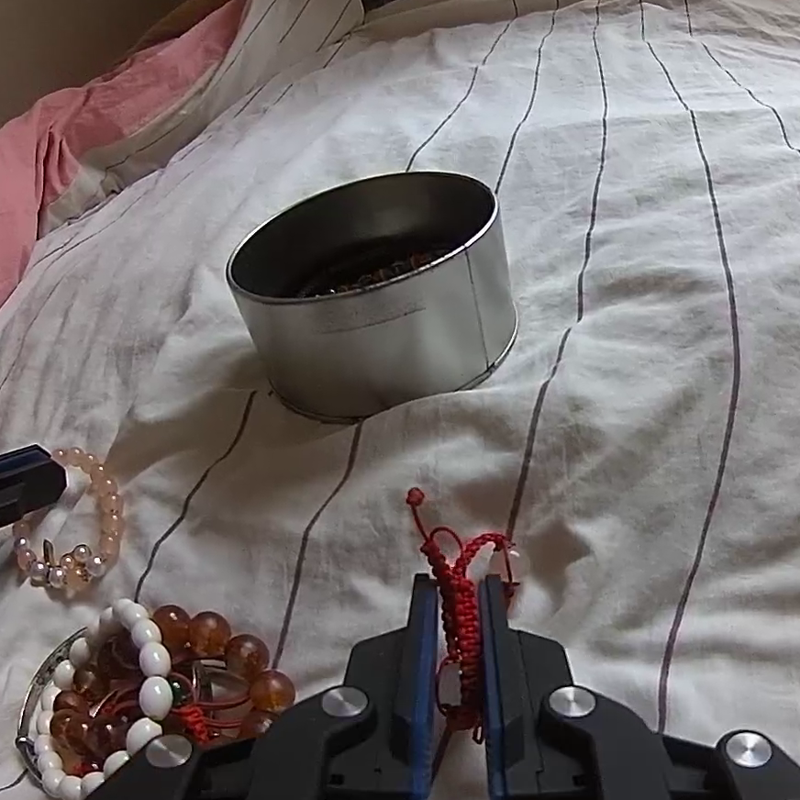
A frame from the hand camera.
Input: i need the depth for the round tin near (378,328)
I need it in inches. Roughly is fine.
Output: 6in
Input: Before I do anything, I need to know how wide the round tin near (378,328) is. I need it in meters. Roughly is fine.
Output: 0.09m
